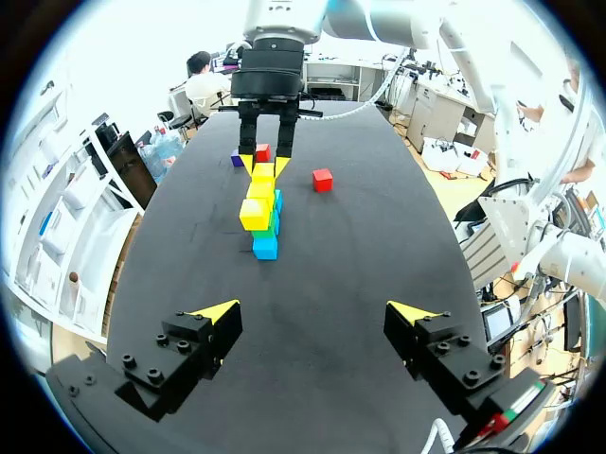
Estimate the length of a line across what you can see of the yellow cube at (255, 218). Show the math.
Physical size ~ 4.0 cm
Edge pixels: (255, 199), (255, 230)
Apparent size = 230 - 199 = 31 px
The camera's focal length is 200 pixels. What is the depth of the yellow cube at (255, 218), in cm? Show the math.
Depth = focal length * physical size / apparent size = 200 * 4.0 / 31 = 25.8 cm
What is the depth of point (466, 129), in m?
1.457
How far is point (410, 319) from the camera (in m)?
0.077
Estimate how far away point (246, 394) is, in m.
0.182
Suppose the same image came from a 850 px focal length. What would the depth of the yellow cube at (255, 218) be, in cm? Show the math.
Depth = focal length * physical size / apparent size = 850 * 4.0 / 31 = 109.7 cm
